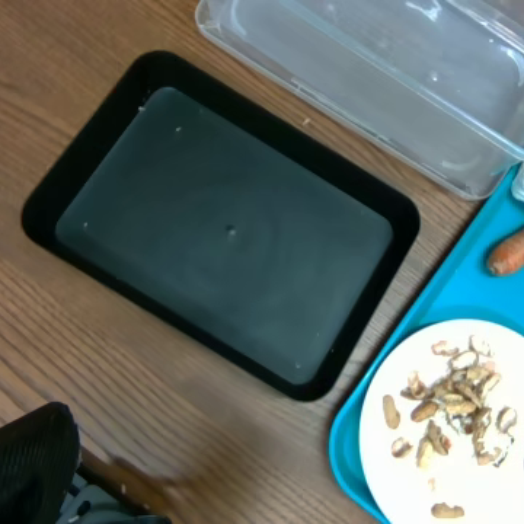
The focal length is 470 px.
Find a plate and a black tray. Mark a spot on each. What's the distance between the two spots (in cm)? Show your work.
Plate: at (485, 488), depth ≈ 38.3 cm
Black tray: at (194, 203), depth ≈ 40.0 cm
Offset in the image plane ≈ 33.6 cm
Depth offset = 40.0 - 38.3 = 1.7 cm
Straight-line distance = √(offset in the image plane² + depth offset²) = √(33.6² + 1.7²) = 33.6 cm
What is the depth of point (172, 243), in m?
0.392
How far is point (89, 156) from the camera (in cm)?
38.3
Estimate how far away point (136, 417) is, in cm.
36.6
